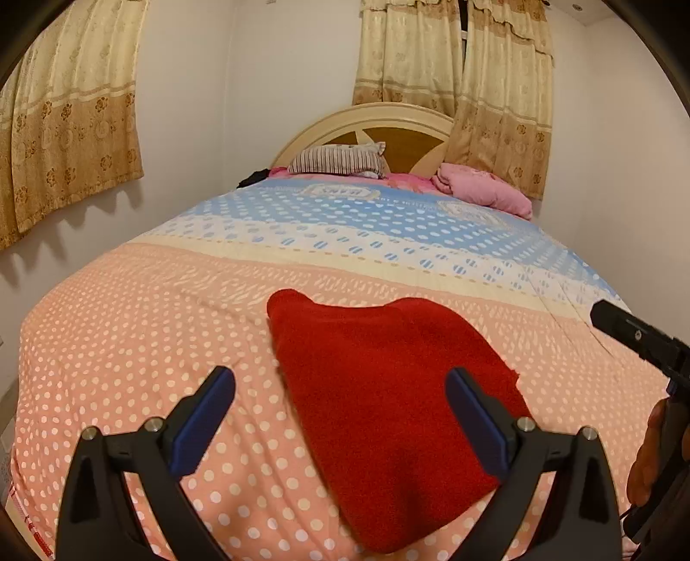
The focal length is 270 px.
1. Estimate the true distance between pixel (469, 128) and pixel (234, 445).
Approximately 197 cm
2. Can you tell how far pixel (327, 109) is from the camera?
Approximately 157 cm
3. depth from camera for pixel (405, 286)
Approximately 42 cm
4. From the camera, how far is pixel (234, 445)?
Approximately 19 cm
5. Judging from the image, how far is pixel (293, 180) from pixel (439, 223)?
Approximately 82 cm
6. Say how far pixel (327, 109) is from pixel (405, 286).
Approximately 177 cm
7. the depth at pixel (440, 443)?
Approximately 16 cm
